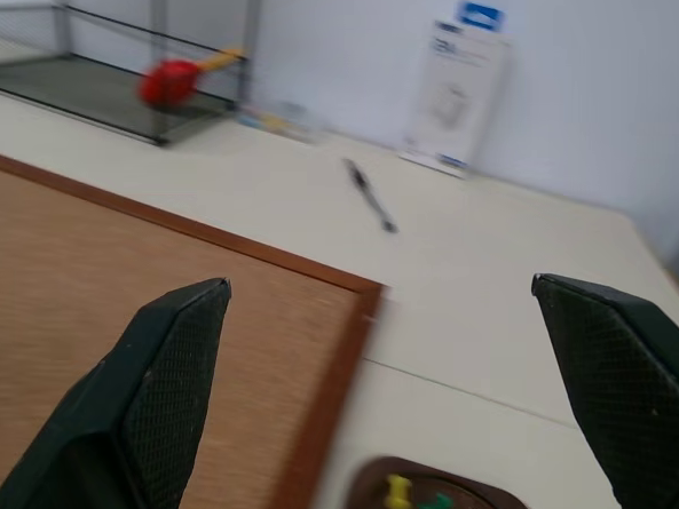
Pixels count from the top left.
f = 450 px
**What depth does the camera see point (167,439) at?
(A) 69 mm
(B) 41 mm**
(A) 69 mm

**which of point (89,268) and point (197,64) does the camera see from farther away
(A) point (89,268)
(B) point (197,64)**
(B) point (197,64)

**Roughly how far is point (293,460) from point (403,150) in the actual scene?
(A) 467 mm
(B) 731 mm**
(A) 467 mm

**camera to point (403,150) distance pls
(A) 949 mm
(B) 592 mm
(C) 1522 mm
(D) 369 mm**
(B) 592 mm

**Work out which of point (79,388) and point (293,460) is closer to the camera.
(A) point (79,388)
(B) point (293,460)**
(A) point (79,388)

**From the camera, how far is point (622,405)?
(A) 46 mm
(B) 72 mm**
(B) 72 mm

